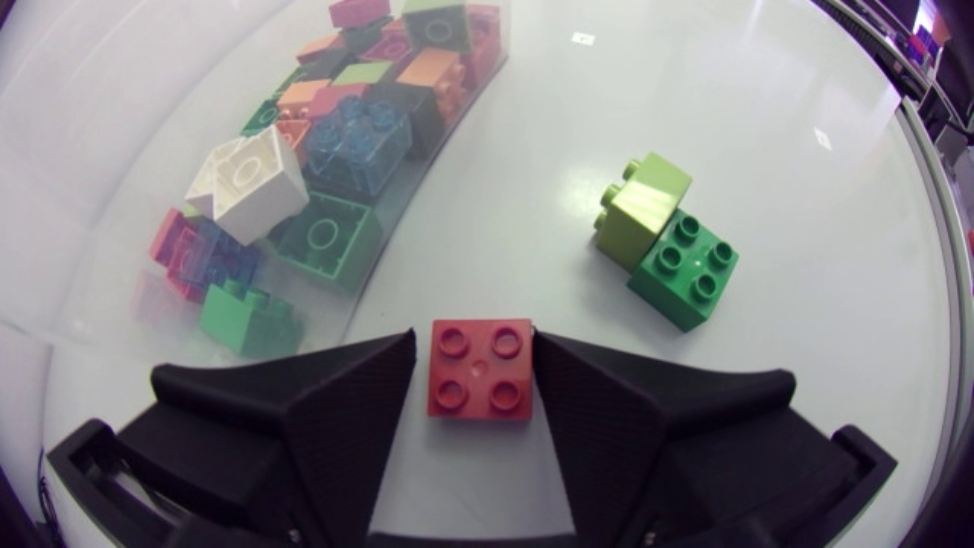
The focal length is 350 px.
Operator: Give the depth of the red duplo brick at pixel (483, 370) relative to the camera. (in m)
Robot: ~0.101 meters.
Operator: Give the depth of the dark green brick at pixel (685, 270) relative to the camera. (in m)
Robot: ~0.101 meters.
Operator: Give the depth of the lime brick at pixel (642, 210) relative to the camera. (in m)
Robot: ~0.101 meters.
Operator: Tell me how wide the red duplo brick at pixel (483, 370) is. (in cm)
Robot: ~3.1 centimeters.
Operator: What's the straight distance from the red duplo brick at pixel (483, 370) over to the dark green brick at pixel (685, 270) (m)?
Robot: ~0.075 meters.
